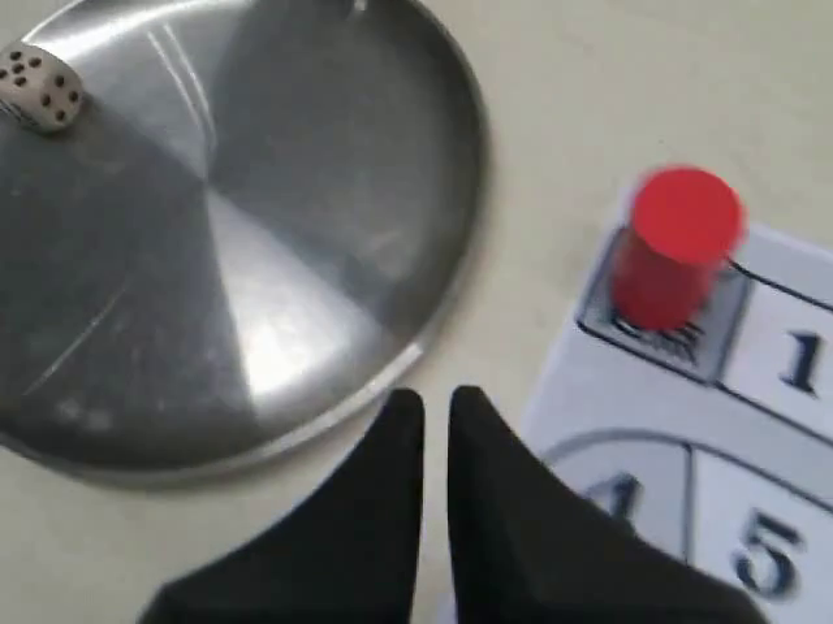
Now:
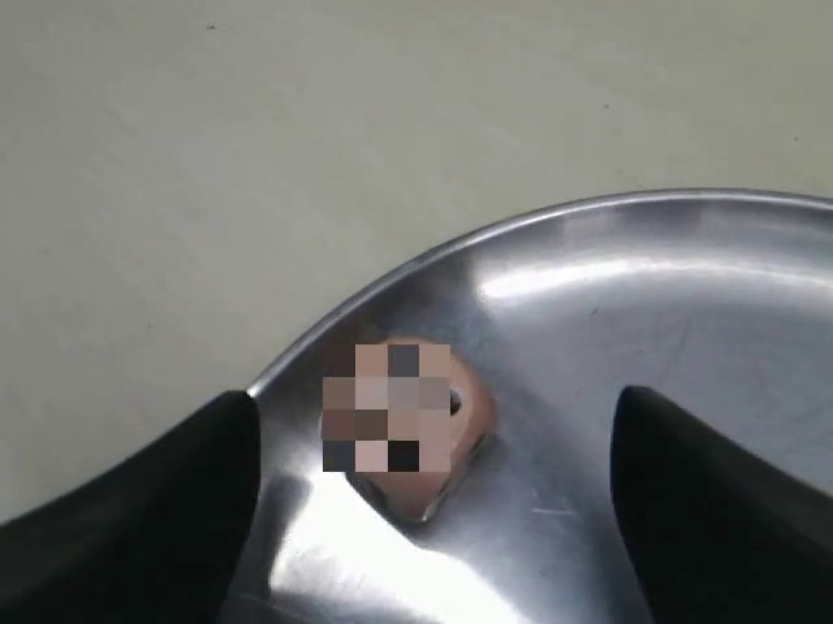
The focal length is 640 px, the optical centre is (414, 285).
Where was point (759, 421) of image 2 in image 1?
[221, 56]
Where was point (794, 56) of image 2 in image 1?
out of view
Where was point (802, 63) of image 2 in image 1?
out of view
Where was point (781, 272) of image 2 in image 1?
out of view
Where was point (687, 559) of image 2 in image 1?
on the gripper
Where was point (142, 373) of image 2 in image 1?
out of view
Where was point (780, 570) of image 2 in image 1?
on the gripper
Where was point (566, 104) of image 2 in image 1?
out of view
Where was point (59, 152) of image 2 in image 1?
out of view
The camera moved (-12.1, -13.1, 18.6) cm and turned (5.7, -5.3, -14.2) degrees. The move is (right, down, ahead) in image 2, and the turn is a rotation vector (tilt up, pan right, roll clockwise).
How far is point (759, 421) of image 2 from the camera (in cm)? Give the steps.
Same point in image 1: (221, 56)
Lens distortion: small
Without the rotation = (221, 56) rotated by (-5.7, 5.3, 14.2) degrees = (339, 98)
Shift in x = 339 − 759 = -420 px
Pixels from centre = 339 − 414 = -75 px
Depth = (focal length × move right − pixels from centre × move ahead) / shift = (640 × (-12.1) − (-75) × 18.6) / (-420) = (-7744 − (-1395)) / (-420) = -6349 / (-420) = 15.1 cm
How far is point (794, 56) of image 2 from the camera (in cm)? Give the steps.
Same point in image 1: out of view, so can't triangulate
Depth ≈ 22.6 cm
